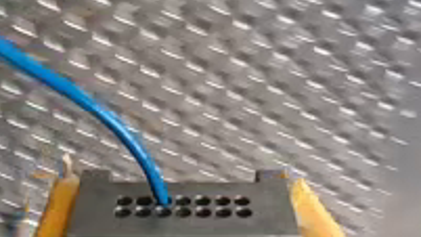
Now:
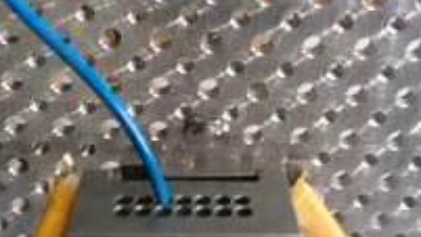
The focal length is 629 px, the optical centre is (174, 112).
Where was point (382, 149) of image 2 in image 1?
hidden
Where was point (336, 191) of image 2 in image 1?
out of view
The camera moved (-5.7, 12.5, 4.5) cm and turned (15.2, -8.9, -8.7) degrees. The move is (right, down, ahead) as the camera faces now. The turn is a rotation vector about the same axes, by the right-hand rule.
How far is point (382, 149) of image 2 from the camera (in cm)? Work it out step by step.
In image 1: hidden, so can't triangulate
Depth ≈ 26.7 cm
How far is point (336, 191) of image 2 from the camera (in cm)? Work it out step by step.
In image 1: out of view, so can't triangulate
Depth ≈ 27.6 cm
